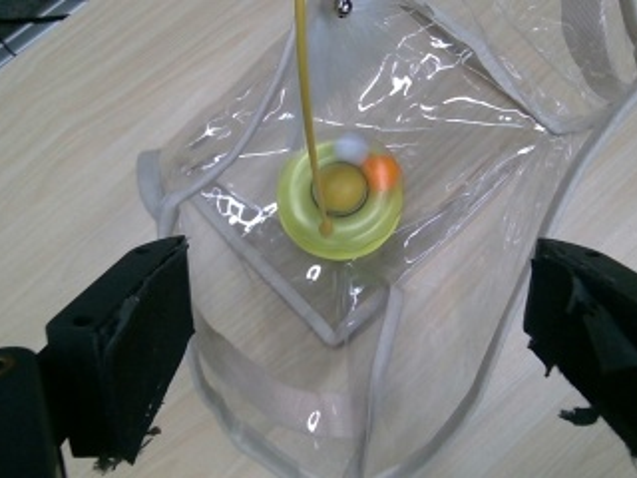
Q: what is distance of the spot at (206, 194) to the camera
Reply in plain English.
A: Around 33.9 cm.
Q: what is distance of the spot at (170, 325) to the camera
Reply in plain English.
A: Around 8.6 cm.
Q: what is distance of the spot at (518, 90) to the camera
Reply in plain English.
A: Around 34.5 cm.
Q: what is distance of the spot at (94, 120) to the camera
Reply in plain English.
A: Around 35.2 cm.
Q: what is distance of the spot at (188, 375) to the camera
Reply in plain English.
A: Around 32.3 cm.
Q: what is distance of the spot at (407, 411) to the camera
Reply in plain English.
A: Around 31.6 cm.
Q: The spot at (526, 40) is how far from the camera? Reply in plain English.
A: It's roughly 35.2 cm from the lens.
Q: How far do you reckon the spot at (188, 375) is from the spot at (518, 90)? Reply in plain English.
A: I'd say 34.1 cm.
